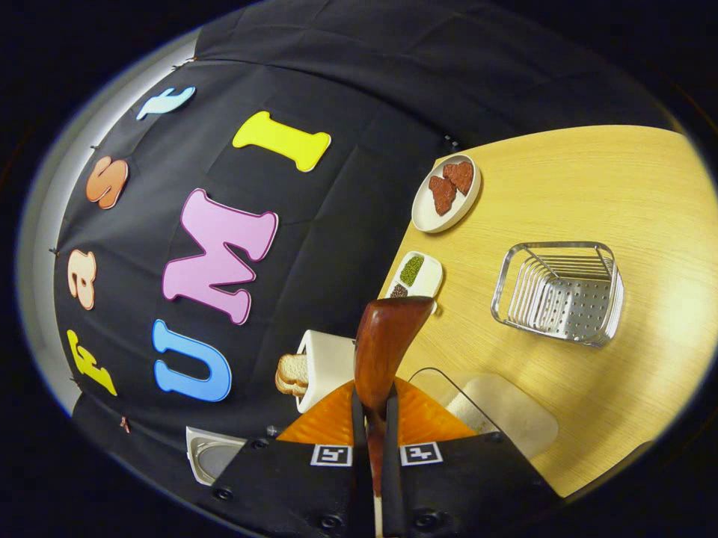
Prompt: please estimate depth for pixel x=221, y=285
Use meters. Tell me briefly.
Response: The camera is separated from pixel x=221, y=285 by 0.616 m.

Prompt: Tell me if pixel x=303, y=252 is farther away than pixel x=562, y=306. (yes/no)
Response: yes

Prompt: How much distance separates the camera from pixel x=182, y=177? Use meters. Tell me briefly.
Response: Pixel x=182, y=177 is at a depth of 0.532 m.

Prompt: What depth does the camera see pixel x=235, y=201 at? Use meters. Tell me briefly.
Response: The z-distance from the camera to pixel x=235, y=201 is 0.592 m.

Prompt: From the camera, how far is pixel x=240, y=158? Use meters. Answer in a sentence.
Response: From the look of it, pixel x=240, y=158 is 0.573 m from the camera.

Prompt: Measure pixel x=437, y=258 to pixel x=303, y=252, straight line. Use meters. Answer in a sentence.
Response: The segment joining pixel x=437, y=258 and pixel x=303, y=252 has a length of 0.384 m.

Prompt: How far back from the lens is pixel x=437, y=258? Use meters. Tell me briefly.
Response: Pixel x=437, y=258 has a depth from the camera of 0.428 m.

